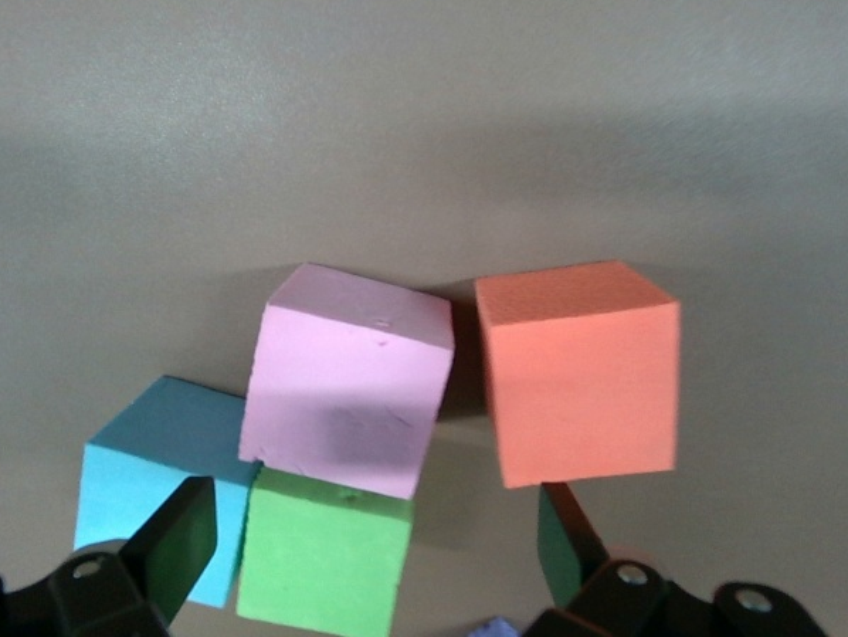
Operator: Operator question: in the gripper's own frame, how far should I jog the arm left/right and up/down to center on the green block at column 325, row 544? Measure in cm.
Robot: 2.2 left; 3.1 down
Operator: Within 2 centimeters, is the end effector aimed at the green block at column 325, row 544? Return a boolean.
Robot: False
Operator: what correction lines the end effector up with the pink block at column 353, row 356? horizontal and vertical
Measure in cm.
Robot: 0.9 left; 4.3 up
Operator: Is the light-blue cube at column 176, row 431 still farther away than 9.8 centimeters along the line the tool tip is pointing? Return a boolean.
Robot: False
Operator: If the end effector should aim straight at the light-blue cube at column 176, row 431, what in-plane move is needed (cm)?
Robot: 8.4 left; 0.6 up
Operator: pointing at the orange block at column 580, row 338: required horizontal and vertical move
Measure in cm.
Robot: 6.4 right; 4.9 up
